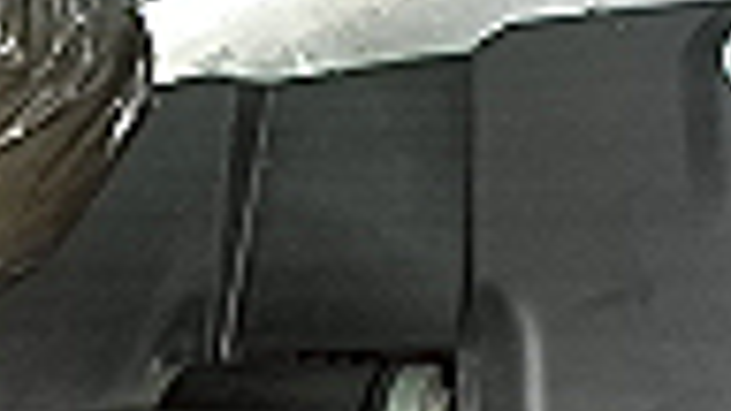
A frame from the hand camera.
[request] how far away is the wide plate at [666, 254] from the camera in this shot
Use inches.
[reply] 15.2 in from the camera.
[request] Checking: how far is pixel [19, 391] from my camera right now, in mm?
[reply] The camera is 499 mm from pixel [19, 391].
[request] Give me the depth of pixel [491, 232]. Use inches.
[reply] 16.3 in.
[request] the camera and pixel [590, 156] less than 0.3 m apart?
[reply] no
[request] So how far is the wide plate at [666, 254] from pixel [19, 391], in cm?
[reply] Just about 45.5 cm.
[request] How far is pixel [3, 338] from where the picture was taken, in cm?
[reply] Depth: 52.2 cm.
